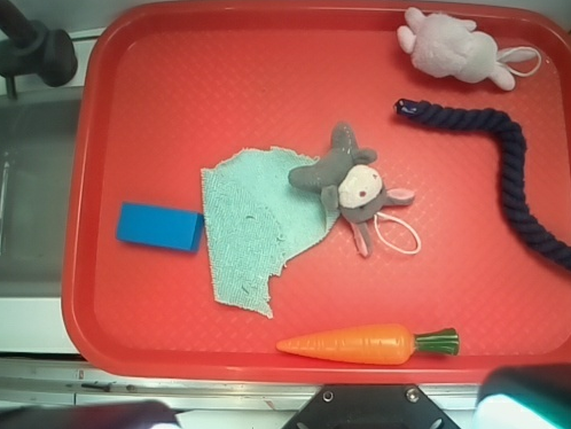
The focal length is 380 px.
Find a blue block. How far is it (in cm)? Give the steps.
Location: (159, 226)
Endpoints: (157, 246), (162, 208)
Size in the image = √((162 - 157)² + (246 - 208)²) = 38 px
True size ≈ 2.9 cm
Depth = focal length × true size / size in the image = 380 × 2.9 / 38 = 29.0 cm
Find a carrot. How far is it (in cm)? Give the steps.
Location: (367, 344)
Endpoints: (276, 345), (459, 345)
Size in the image = 459 - 276 = 183 px
True size ≈ 12.5 cm
Depth = focal length × true size / size in the image = 380 × 12.5 / 183 = 26.0 cm
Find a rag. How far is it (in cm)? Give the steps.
Location: (258, 225)
Endpoints: (207, 238), (332, 226)
Size in the image = √((332 - 207)² + (238 - 226)²) = 126 px
True size ≈ 9.2 cm
Depth = focal length × true size / size in the image = 380 × 9.2 / 126 = 27.7 cm
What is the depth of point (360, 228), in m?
0.27
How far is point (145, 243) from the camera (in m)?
0.27
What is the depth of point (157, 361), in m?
0.26
